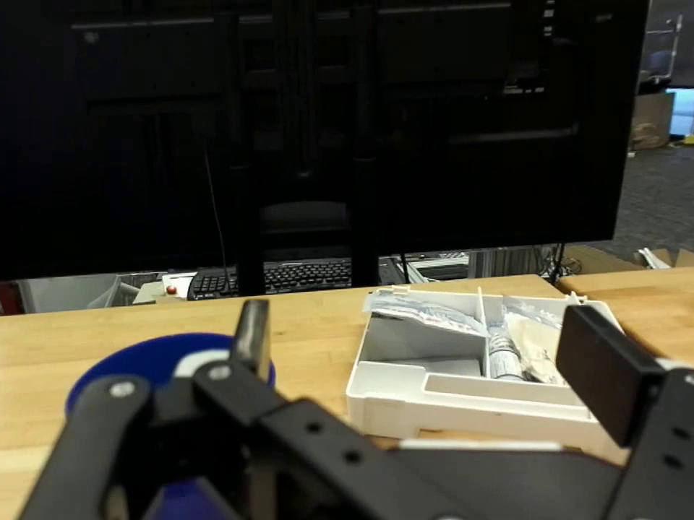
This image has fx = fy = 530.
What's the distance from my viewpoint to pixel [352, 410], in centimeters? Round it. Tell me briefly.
The camera is 41cm from pixel [352, 410].
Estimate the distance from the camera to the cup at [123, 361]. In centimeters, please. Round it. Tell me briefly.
25cm from the camera.
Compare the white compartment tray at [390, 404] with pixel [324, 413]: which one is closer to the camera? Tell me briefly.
That would be pixel [324, 413].
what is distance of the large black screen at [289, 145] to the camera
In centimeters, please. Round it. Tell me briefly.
That's 114cm.
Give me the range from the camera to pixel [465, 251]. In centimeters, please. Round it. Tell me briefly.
Roughly 135cm.
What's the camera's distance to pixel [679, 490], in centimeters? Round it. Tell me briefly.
I'd say 8cm.
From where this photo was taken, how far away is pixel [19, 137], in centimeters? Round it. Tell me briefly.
The camera is 110cm from pixel [19, 137].
